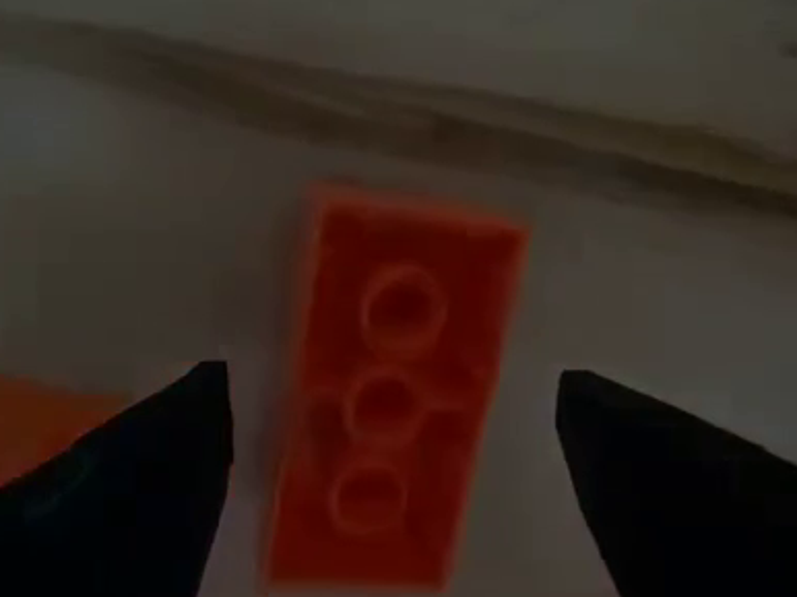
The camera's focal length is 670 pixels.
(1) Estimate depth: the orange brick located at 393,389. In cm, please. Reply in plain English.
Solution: The distance between the lens and the orange brick located at 393,389 is 10.2 cm.
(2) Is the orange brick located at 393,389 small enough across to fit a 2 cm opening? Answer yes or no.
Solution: No
